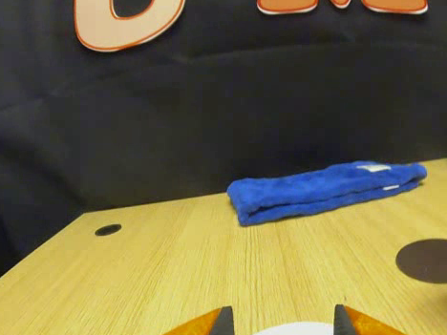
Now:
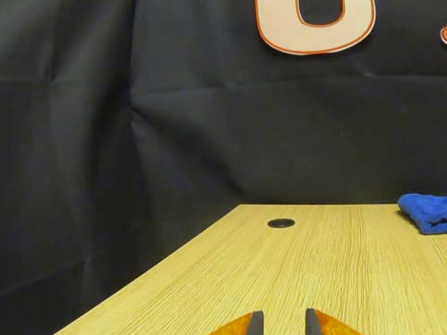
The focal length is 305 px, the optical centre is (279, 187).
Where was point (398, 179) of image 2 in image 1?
[233, 165]
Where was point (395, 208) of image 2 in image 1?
[227, 198]
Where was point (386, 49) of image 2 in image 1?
[200, 29]
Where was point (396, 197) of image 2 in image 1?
[227, 185]
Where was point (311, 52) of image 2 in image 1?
[124, 46]
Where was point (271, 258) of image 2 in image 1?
[81, 270]
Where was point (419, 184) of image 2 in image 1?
[256, 167]
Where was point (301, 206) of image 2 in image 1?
[136, 207]
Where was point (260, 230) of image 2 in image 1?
[86, 240]
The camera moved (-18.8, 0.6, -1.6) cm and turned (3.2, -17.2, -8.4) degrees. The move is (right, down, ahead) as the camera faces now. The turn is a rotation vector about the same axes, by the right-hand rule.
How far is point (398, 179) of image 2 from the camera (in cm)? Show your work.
In image 1: (233, 165)
Lens distortion: too large to triangulate
Depth by eye ~ 67.6 cm
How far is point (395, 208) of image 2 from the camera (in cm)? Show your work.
In image 1: (227, 198)
Lens distortion: too large to triangulate
Depth by eye ~ 67.7 cm
